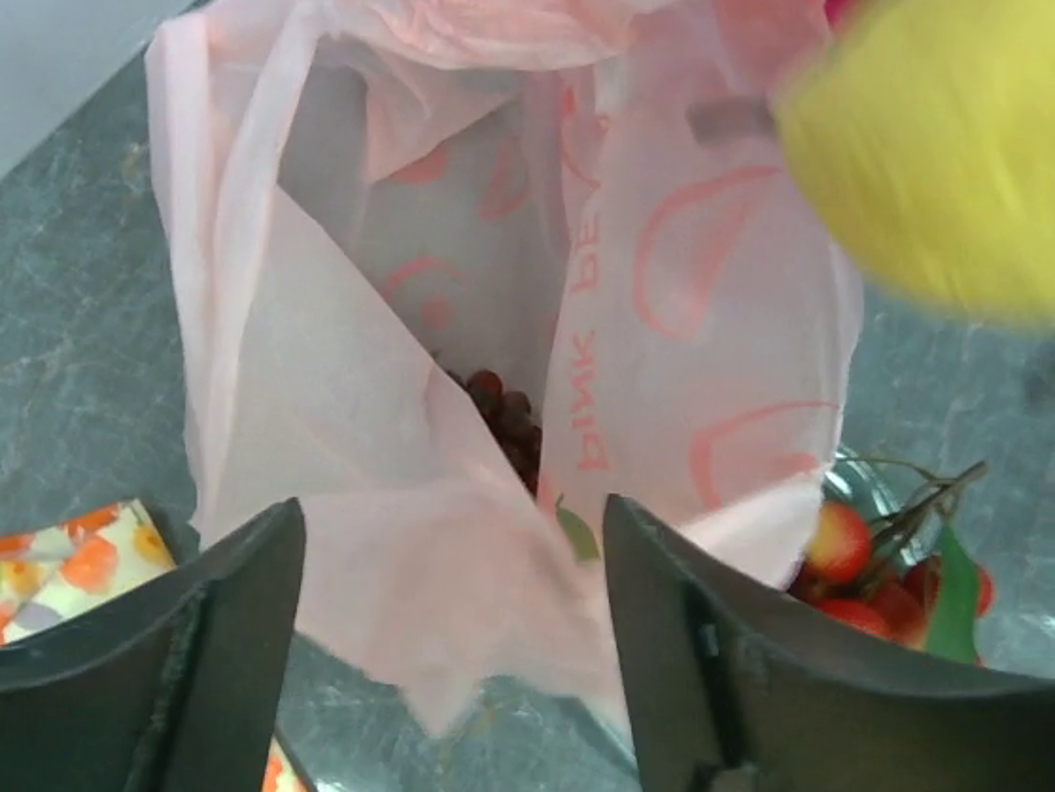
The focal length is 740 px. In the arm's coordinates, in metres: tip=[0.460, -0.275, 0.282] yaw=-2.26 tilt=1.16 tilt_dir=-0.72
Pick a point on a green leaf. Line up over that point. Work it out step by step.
Green leaf: pixel (951, 624)
Where the gripper would land: (423, 594)
Offset right in the image ~ 0.229 m
Offset up in the image ~ -0.019 m
Image right, in the arm's axes = (cos(yaw), sin(yaw)) = (cos(-2.26), sin(-2.26)) = (-0.636, -0.772)
Image up, in the arm's axes = (-sin(yaw), cos(yaw)) = (0.772, -0.636)
Move = offset right * image right + offset up * image up = 0.229 * (-0.636, -0.772) + (-0.019) * (0.772, -0.636) = (-0.160, -0.165) m
Goal = tip + move = (0.460, -0.275) + (-0.160, -0.165) = (0.300, -0.440) m
Length of the move = sqrt((-0.160)**2 + (-0.165)**2) = 0.230 m
Lined up already (within 0.02 m)? 0.230 >= 0.02, so no
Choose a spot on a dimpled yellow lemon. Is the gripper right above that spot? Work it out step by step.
Dimpled yellow lemon: pixel (917, 133)
Where the gripper would land: (423, 594)
Offset right in the image ~ 0.081 m
Offset up in the image ~ 0.063 m
Image right, in the arm's axes = (cos(yaw), sin(yaw)) = (cos(-2.26), sin(-2.26)) = (-0.636, -0.772)
Image up, in the arm's axes = (-sin(yaw), cos(yaw)) = (0.772, -0.636)
Move = offset right * image right + offset up * image up = 0.081 * (-0.636, -0.772) + 0.063 * (0.772, -0.636) = (-0.003, -0.103) m
Goal = tip + move = (0.460, -0.275) + (-0.003, -0.103) = (0.457, -0.378) m
Length of the move = sqrt((-0.003)**2 + (-0.103)**2) = 0.103 m
Lined up (within 0.02 m)? 0.103 >= 0.02, so no
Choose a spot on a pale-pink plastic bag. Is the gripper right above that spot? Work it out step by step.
Pale-pink plastic bag: pixel (415, 161)
Where the gripper would land: (423, 594)
Offset right in the image ~ -0.009 m
Offset up in the image ~ 0.262 m
Image right, in the arm's axes = (cos(yaw), sin(yaw)) = (cos(-2.26), sin(-2.26)) = (-0.636, -0.772)
Image up, in the arm's axes = (-sin(yaw), cos(yaw)) = (0.772, -0.636)
Move = offset right * image right + offset up * image up = -0.009 * (-0.636, -0.772) + 0.262 * (0.772, -0.636) = (0.208, -0.160) m
Goal = tip + move = (0.460, -0.275) + (0.208, -0.160) = (0.668, -0.435) m
Length of the move = sqrt(0.208**2 + (-0.160)**2) = 0.262 m
Lined up (within 0.02 m)? 0.262 >= 0.02, so no
